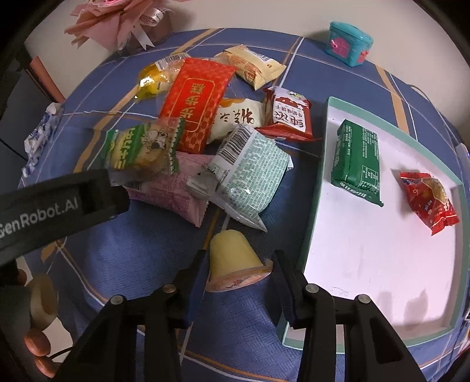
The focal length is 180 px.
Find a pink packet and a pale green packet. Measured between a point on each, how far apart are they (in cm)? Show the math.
Pink packet: at (173, 188), depth ~ 12.7 cm
Pale green packet: at (250, 179), depth ~ 12.4 cm
Gap in the image plane ~ 5.6 cm
Depth gap = 12.7 - 12.4 = 0.3 cm
Straight-line distance = sqrt(gap in the image plane**2 + depth gap**2) = sqrt(5.6**2 + 0.3**2) = 5.6 cm
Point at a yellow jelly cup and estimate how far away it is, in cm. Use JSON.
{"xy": [235, 259], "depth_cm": 10.6}
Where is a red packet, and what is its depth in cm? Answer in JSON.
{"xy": [193, 102], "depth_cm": 14.9}
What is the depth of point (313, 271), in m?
0.128
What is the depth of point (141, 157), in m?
0.110
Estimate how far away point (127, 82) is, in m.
0.239
